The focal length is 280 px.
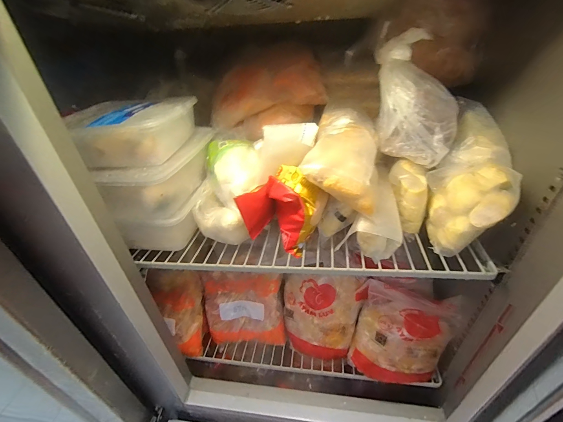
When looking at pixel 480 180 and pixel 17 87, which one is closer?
pixel 17 87

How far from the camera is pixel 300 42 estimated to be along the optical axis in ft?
1.789

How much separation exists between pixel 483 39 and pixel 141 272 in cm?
61.1

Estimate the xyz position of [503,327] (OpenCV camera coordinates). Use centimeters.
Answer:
(28.5, 15.0, 35.8)

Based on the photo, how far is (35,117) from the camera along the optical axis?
252 millimetres

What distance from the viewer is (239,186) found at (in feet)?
1.280

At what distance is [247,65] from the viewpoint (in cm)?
49.4

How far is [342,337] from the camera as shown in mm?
514

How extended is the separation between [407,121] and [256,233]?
0.252 meters

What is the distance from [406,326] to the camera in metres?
0.475

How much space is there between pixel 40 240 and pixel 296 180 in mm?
316

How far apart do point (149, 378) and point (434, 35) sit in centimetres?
74.7

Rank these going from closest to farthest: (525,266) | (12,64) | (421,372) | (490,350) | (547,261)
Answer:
(12,64) → (547,261) → (525,266) → (490,350) → (421,372)

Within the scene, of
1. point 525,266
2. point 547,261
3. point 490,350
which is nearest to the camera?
point 547,261

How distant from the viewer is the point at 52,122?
0.270 metres

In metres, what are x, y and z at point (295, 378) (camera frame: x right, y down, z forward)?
(0.036, 0.420, 0.697)

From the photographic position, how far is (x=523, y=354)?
1.058ft

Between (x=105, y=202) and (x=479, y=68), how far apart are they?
0.563 m

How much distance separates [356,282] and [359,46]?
1.398ft

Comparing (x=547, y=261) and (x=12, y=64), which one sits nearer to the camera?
(x=12, y=64)

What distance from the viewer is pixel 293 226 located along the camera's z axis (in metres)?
0.385

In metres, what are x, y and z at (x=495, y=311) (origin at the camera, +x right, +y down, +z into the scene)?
(0.286, 0.134, 0.372)

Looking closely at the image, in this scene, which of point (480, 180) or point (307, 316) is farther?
point (307, 316)
